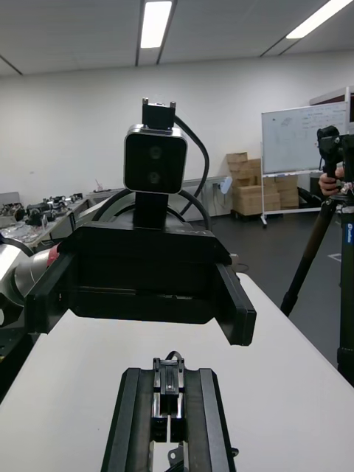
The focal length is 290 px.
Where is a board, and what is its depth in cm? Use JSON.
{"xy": [293, 140], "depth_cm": 434.6}
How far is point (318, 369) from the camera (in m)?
0.61
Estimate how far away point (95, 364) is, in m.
0.70
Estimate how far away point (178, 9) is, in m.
3.20
